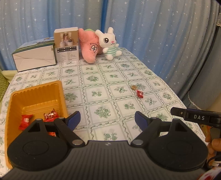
What is the distance between the camera and the small brown candy at <133, 87>?
0.433 m
If you measured from the camera, would the brown product box at <66, 45> or the red wrapped candy at <139, 94> be closer?
the red wrapped candy
Give the depth of the white bunny plush at <108, 43> relative to the camera.
0.544 m
I'd like the distance from the camera to the pink plush at <89, 45>.
0.552 m
